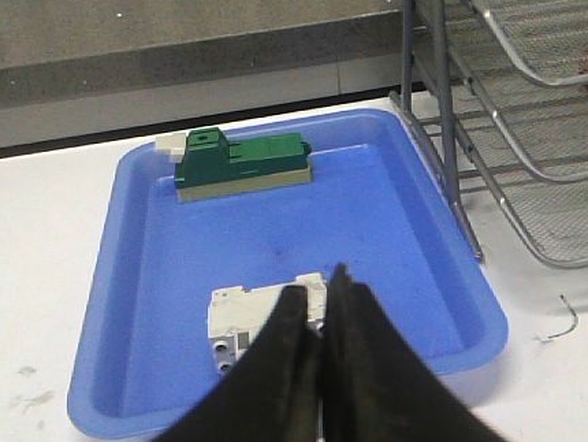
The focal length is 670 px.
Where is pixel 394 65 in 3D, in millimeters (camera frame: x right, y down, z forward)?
(107, -166, 702)

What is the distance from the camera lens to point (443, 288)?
1.499 ft

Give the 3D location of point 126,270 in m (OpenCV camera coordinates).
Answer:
(-0.124, 0.036, 0.509)

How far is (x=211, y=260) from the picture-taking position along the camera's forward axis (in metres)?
0.53

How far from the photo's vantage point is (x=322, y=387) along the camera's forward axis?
109mm

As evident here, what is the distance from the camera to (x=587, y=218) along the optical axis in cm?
50.2

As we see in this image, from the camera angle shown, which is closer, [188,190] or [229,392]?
[229,392]

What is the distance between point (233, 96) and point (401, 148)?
22.0cm

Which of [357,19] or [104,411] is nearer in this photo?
[104,411]

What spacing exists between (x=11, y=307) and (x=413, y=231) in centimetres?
30.7

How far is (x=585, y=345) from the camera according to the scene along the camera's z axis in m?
0.41

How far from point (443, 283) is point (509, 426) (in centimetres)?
10.9

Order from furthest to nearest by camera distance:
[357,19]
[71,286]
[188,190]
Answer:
1. [357,19]
2. [188,190]
3. [71,286]

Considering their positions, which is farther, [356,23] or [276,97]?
[276,97]

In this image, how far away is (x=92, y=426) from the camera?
38.3cm

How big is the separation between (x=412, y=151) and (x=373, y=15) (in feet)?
0.59

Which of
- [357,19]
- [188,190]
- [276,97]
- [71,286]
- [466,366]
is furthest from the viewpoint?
[276,97]

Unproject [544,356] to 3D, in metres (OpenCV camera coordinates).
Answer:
(0.154, 0.083, 0.411)

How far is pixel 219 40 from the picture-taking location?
2.178 ft

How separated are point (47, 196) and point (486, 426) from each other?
61.8cm

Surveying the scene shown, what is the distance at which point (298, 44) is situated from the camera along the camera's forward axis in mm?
675

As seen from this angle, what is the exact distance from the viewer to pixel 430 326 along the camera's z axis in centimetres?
44.0

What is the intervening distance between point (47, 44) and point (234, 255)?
1.127 ft
